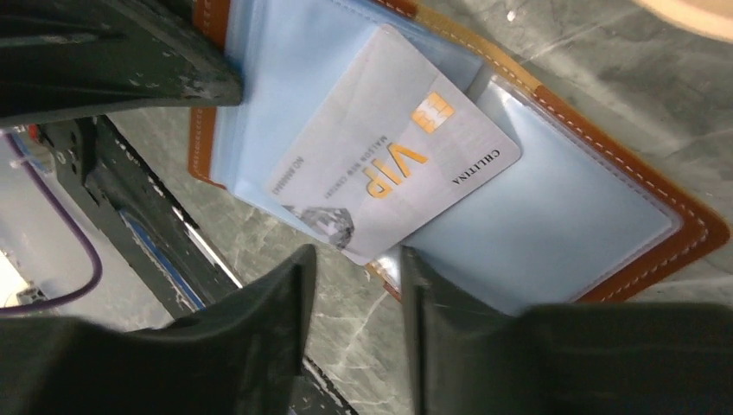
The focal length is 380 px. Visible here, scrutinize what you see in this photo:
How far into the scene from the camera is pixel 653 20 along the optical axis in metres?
0.088

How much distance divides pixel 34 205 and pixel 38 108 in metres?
0.452

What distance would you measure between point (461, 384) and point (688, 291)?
0.091 m

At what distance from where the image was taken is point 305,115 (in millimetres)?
124

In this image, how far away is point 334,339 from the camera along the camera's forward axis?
210 mm

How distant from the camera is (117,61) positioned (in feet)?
0.338

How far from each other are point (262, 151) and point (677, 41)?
125 millimetres

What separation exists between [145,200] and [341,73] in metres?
0.223

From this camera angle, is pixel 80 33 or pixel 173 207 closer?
pixel 80 33

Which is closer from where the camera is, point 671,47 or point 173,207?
point 671,47

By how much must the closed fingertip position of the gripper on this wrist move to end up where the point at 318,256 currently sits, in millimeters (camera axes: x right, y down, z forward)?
(-22, 7, 40)

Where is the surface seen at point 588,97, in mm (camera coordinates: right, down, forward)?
(59, -30, 102)

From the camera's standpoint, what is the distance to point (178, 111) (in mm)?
206

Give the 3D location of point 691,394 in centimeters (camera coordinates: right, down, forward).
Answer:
(2.5, 1.5, 3.0)

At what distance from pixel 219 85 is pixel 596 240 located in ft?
0.416

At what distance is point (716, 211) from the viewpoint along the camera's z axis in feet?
0.315

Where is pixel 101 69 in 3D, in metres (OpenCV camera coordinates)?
(-0.076, -0.038, 0.104)

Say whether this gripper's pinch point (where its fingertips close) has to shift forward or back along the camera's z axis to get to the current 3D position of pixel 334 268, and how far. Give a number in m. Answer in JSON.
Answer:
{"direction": "forward", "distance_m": 0.038}

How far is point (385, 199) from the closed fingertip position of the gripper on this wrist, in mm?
27

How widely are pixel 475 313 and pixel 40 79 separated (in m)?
0.129

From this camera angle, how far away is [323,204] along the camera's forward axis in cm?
14.7

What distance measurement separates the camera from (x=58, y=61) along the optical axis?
99 millimetres

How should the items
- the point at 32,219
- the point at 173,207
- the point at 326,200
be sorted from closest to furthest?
the point at 326,200, the point at 173,207, the point at 32,219

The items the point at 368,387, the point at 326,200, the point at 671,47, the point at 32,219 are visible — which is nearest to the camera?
the point at 671,47

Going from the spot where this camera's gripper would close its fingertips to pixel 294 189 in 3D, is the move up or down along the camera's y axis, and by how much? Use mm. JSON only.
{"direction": "up", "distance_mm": 25}

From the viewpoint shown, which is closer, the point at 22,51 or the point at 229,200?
the point at 22,51

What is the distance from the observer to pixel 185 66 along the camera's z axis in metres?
0.109
